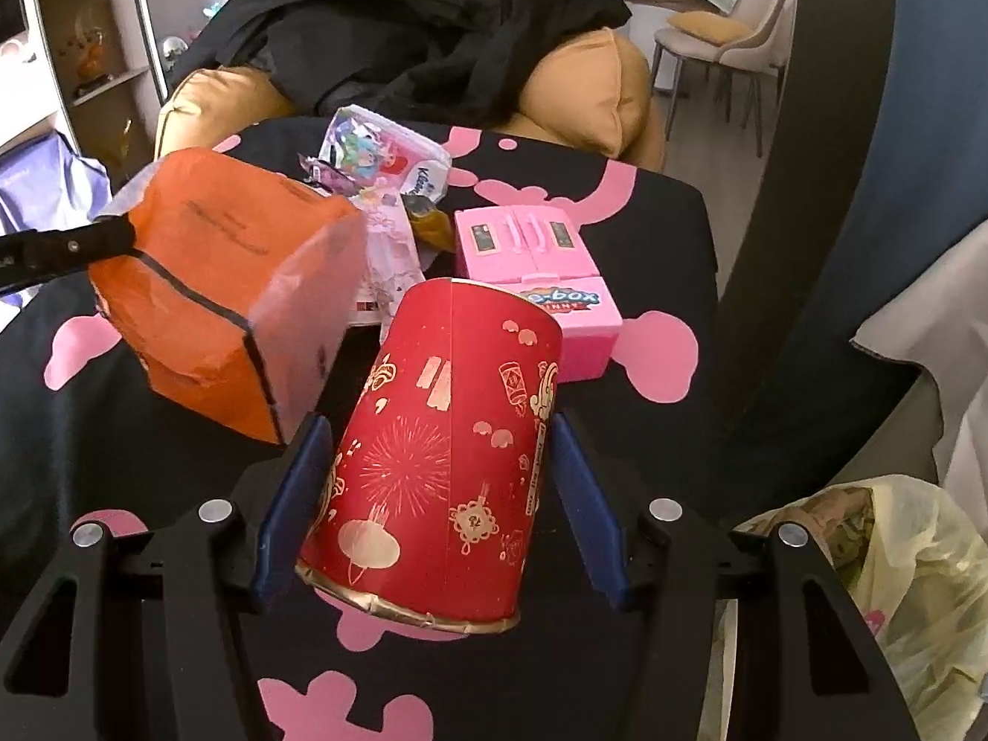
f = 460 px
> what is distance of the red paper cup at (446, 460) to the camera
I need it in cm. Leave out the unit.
9.2
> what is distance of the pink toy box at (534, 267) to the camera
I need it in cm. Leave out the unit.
23.9
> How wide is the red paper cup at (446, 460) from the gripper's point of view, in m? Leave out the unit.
0.047
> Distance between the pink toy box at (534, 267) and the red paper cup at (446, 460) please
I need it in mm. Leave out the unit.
164
